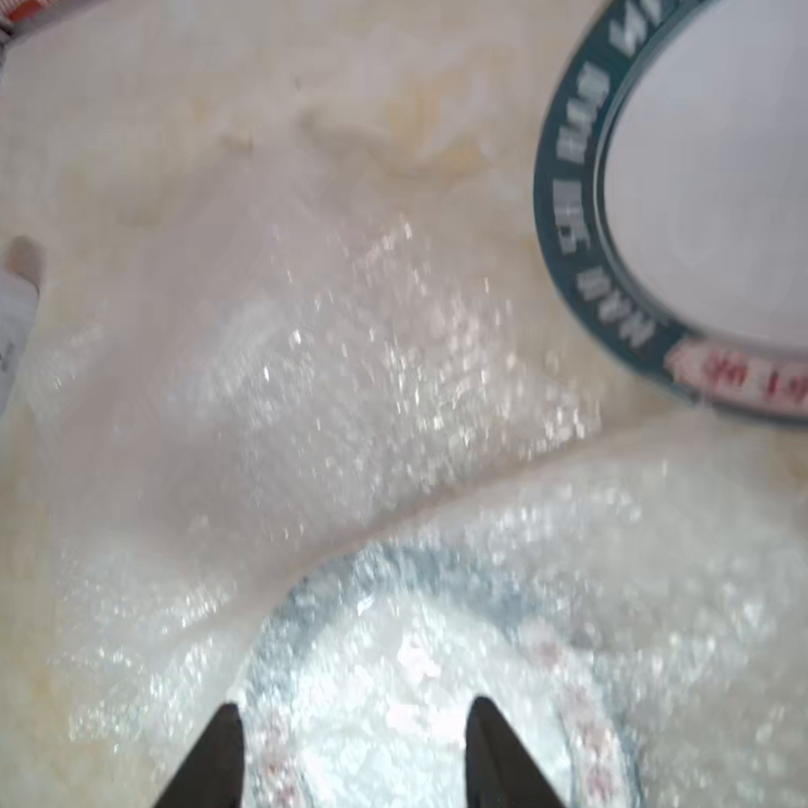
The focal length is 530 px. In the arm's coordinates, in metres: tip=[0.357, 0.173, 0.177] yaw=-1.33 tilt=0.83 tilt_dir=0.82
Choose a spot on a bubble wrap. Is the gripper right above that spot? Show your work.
Bubble wrap: pixel (320, 413)
Going straight down, the gripper lands at: (536, 633)
Offset right in the image ≈ -0.114 m
Offset up in the image ≈ 0.106 m
Image right, in the arm's axes = (cos(yaw), sin(yaw)) = (cos(-1.33), sin(-1.33)) = (0.238, -0.971)
Image up, in the arm's axes = (-sin(yaw), cos(yaw)) = (0.971, 0.238)
Move = offset right · image right + offset up · image up = -0.114 · (0.238, -0.971) + 0.106 · (0.971, 0.238) = (0.076, 0.136) m
Target = tip + move = (0.357, 0.173) + (0.076, 0.136) = (0.433, 0.309) m
Length of the move = √(0.076² + 0.136²) = 0.156 m
Lined up (within 0.02 m)? 0.156 ≥ 0.02, so no
